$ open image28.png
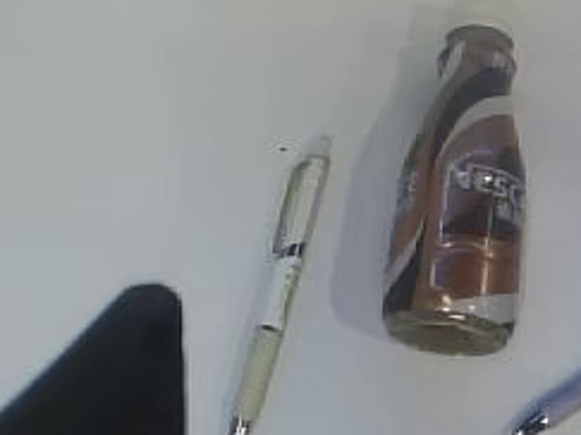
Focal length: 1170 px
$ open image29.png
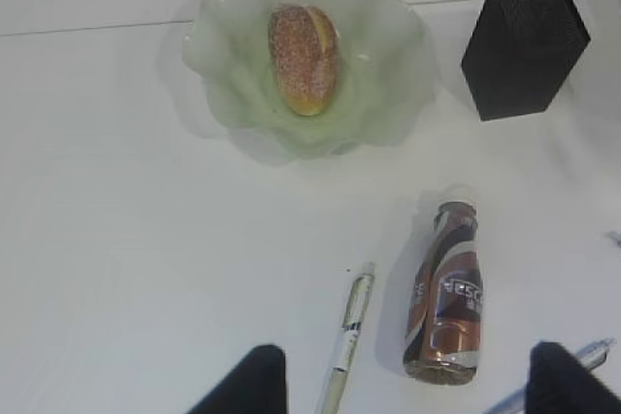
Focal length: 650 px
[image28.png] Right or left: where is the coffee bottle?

right

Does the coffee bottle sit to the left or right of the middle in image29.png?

right

